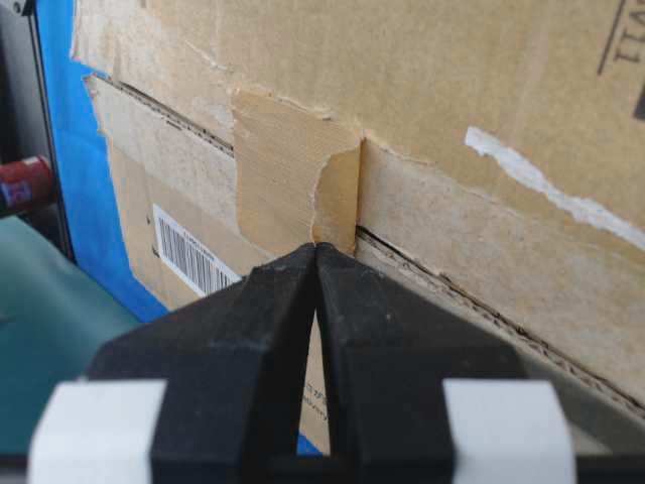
the point at (525, 467) camera range (meters)	0.061
closest to lens, the point at (469, 52) or the point at (229, 191)	point at (469, 52)
far object the point at (408, 451) vs the point at (435, 207)	point at (435, 207)
lens-to-point at (549, 377) distance (meters)	0.119
the point at (138, 438) z-depth (meters)	0.061
